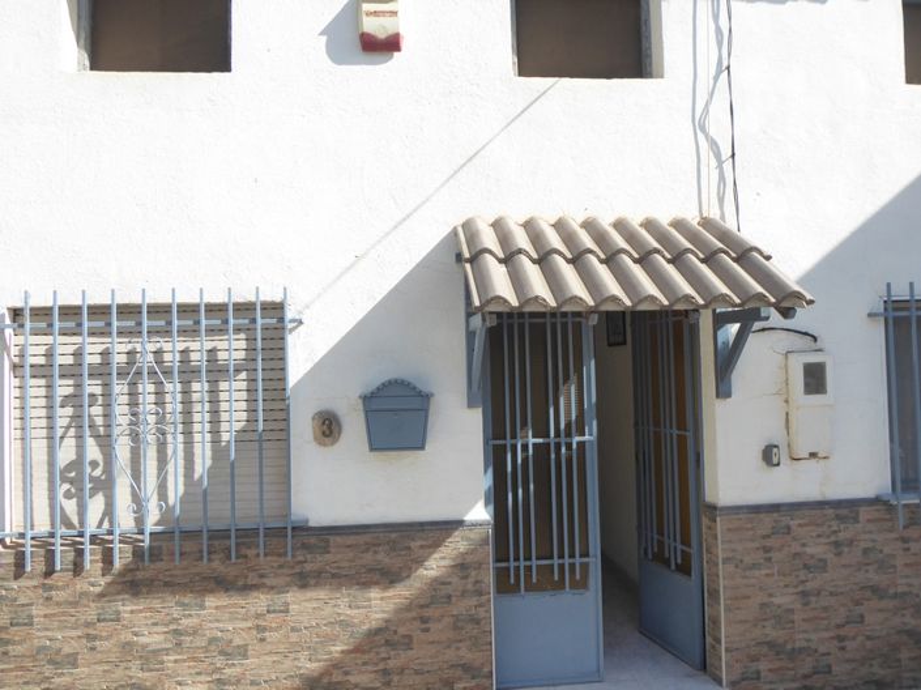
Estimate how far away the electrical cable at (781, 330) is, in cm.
350.7
